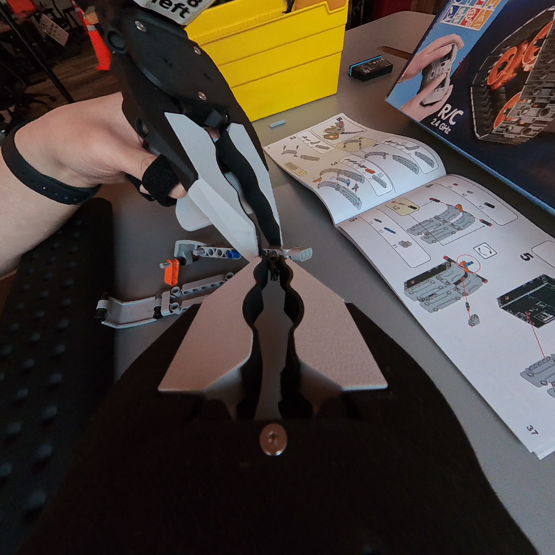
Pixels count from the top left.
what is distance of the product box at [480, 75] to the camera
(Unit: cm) Around 18.6 centimeters.
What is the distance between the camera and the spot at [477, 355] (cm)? Around 14.1 centimeters.
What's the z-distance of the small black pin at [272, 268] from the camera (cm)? Around 14.4 centimeters.
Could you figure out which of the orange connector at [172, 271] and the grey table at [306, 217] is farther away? The grey table.
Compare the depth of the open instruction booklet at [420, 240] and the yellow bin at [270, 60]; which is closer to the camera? The open instruction booklet.
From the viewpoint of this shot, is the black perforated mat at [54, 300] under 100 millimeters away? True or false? False.
